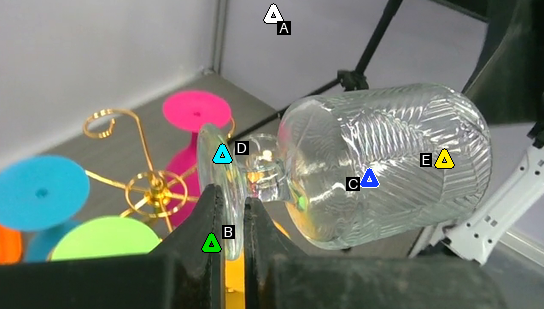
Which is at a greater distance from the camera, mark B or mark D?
It's mark D.
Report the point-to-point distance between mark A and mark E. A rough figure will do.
~0.87m
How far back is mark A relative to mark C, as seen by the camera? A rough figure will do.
Looks like 0.80m.
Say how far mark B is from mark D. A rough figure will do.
Roughly 0.06m in a straight line.
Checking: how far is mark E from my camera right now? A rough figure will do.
I'd estimate 0.15m.
